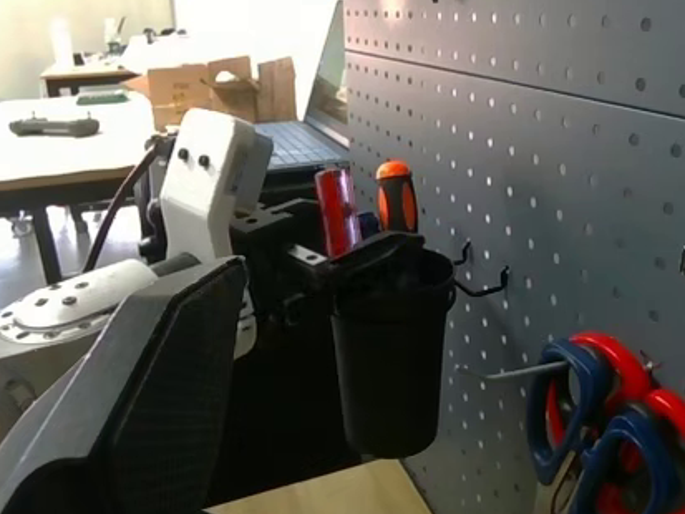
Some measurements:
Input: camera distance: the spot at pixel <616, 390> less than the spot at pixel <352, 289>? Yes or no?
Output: Yes.
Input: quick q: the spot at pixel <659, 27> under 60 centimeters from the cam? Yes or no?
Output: Yes.
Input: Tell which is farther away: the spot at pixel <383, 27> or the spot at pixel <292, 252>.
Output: The spot at pixel <383, 27>.
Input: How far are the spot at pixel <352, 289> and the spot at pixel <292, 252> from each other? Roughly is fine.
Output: Roughly 5 centimeters.
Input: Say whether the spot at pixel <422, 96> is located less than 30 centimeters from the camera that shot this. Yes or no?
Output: No.
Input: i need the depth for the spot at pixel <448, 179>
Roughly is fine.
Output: Roughly 48 centimeters.
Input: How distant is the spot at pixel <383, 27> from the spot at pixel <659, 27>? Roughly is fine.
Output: Roughly 32 centimeters.
